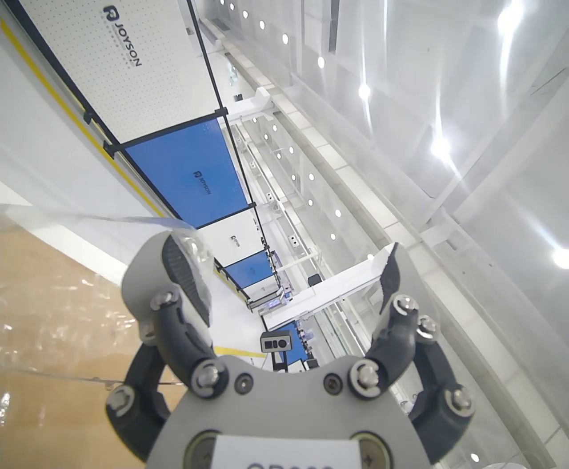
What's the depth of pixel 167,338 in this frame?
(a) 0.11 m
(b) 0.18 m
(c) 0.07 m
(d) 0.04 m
c
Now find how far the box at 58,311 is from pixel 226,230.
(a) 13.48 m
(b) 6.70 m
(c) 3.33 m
c
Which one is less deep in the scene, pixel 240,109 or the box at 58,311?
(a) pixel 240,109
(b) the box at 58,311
b
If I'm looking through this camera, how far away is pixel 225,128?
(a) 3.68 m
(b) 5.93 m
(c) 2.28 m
c
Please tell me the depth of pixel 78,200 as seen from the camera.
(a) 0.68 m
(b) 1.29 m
b
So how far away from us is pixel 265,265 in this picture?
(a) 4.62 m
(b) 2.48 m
a
